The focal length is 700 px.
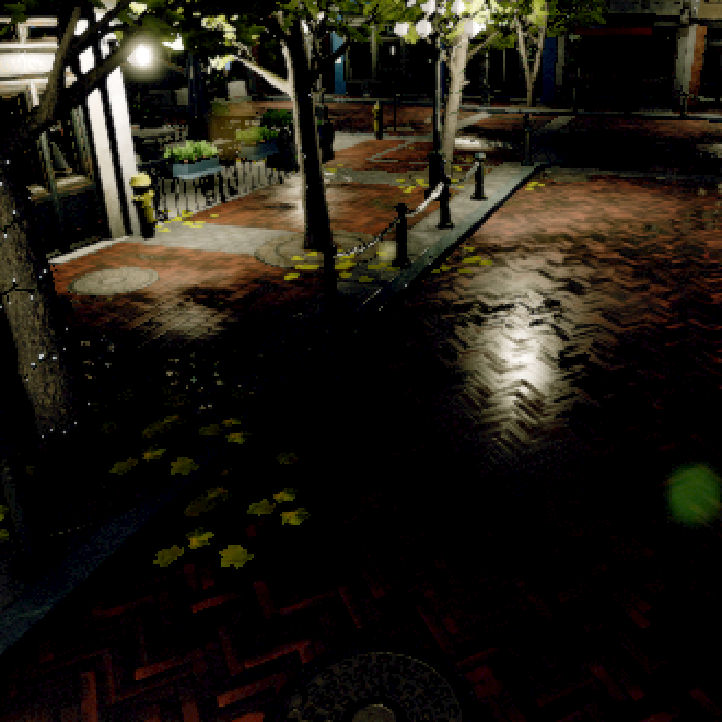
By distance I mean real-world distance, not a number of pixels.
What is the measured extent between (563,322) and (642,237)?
3.92 metres

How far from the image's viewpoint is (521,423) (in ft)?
19.2

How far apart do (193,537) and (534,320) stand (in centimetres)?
453

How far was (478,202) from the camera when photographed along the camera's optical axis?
12.4 m

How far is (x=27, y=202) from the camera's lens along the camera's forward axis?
15.4 feet

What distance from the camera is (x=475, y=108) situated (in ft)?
87.9

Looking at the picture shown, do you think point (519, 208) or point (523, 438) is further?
point (519, 208)

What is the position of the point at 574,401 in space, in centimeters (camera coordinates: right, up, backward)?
(194, -34, -612)

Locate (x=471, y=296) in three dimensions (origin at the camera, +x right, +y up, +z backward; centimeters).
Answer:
(142, 84, -857)

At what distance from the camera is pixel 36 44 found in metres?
9.35

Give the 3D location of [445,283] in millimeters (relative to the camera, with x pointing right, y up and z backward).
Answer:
(1154, 1058, -9050)

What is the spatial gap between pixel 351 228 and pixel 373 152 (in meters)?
7.46

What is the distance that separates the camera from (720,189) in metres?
13.4

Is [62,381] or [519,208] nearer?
[62,381]

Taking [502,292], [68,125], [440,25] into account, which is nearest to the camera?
[502,292]

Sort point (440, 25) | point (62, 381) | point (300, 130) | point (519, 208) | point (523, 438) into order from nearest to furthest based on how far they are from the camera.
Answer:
point (62, 381) → point (523, 438) → point (300, 130) → point (440, 25) → point (519, 208)

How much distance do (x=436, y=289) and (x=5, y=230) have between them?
5.28 m

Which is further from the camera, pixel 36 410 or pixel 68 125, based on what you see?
pixel 68 125

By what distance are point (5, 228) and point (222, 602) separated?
2.64 meters

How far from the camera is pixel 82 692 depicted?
3.90 meters

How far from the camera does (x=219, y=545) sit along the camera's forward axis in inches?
189

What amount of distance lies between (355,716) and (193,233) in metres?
8.87

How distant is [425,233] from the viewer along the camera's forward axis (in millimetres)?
10727
